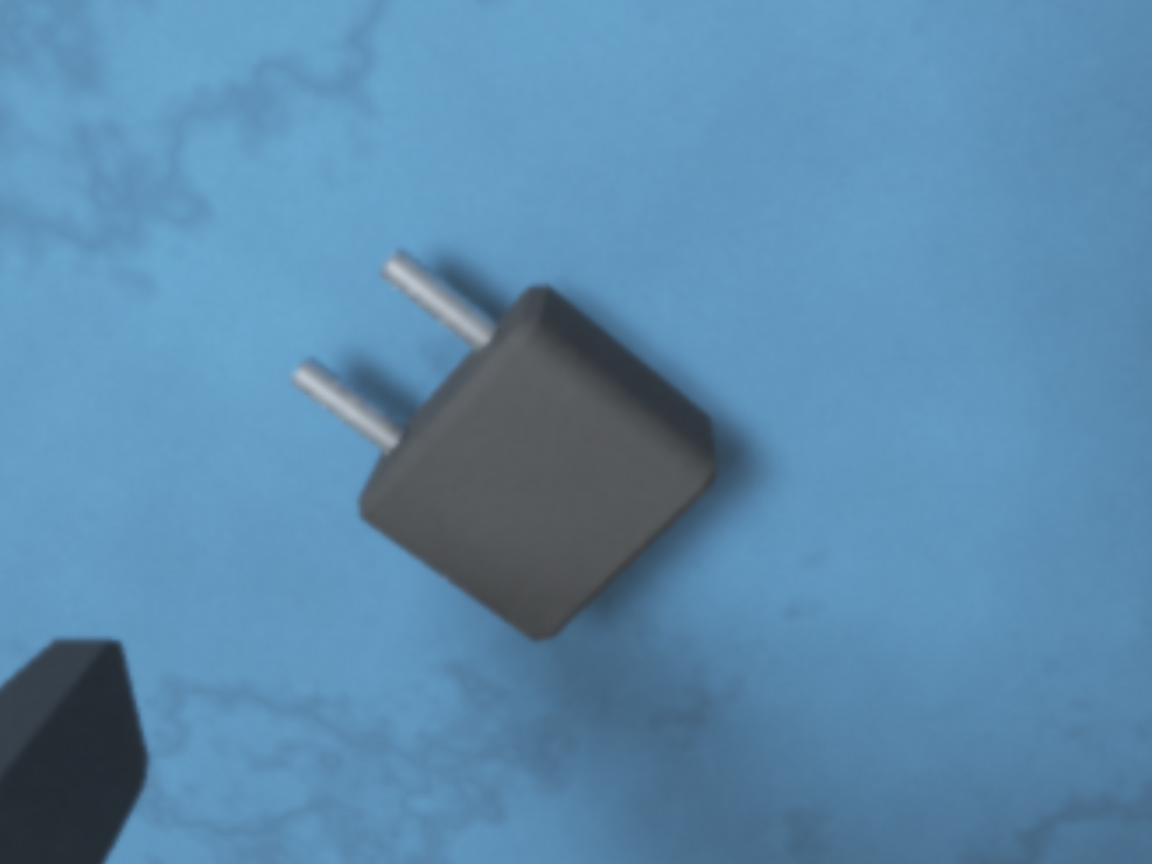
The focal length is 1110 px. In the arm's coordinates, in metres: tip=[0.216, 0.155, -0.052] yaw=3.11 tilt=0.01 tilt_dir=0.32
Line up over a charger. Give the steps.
Charger: pixel (526, 452)
Going straight down, the gripper lands at: (650, 492)
Error right in the image: about -0.015 m
Error up in the image: about 0.006 m
Image right, in the arm's axes = (cos(yaw), sin(yaw)) = (cos(3.11), sin(3.11)) = (-1.000, 0.032)
Image up, in the arm's axes = (-sin(yaw), cos(yaw)) = (-0.032, -1.000)
Move = error right * image right + error up * image up = -0.015 * (-1.000, 0.032) + 0.006 * (-0.032, -1.000) = (0.015, -0.006) m
Target = tip + move = (0.216, 0.155) + (0.015, -0.006) = (0.231, 0.149) m
Length of the move = sqrt(0.015^2 + (-0.006)^2) = 0.016 m
Lined up before the move (within 0.02 m)? 0.016 < 0.02, so yes
